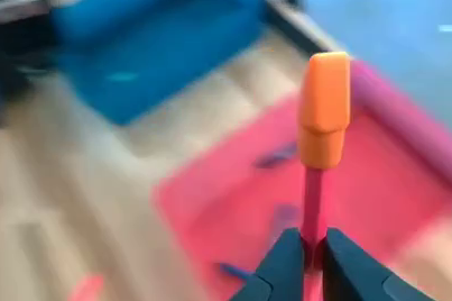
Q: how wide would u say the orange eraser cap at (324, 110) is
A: 0.011 m
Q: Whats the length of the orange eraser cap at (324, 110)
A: 0.025 m
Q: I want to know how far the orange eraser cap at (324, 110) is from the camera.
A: 0.079 m
